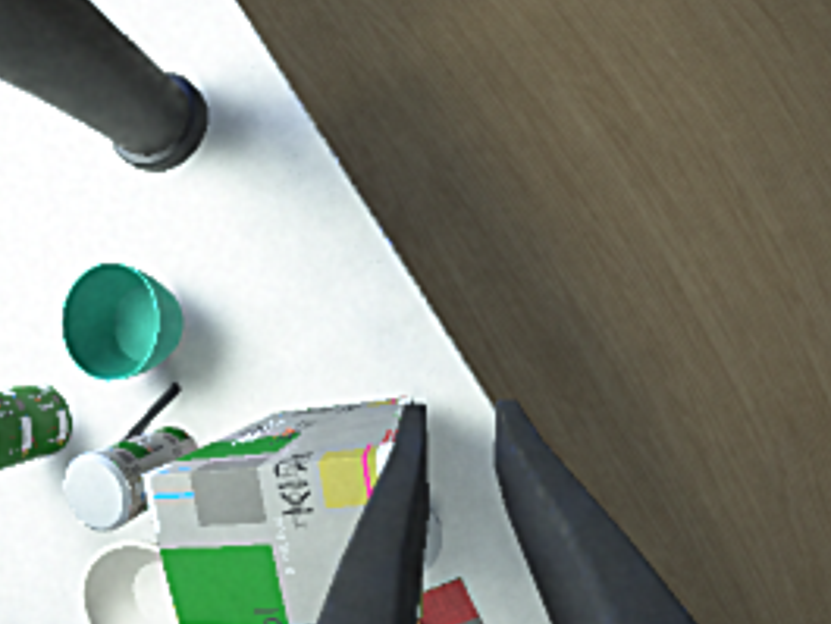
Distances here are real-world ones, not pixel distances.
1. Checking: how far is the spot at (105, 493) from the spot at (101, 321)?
6.9 inches
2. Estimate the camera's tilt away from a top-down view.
3°
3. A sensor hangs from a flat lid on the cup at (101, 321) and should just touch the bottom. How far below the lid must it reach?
2.6 inches
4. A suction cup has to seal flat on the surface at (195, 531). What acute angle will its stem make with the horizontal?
90°
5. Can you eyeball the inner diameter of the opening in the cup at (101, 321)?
3.4 inches
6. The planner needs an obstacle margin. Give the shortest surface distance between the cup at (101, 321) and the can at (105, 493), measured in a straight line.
1.7 inches
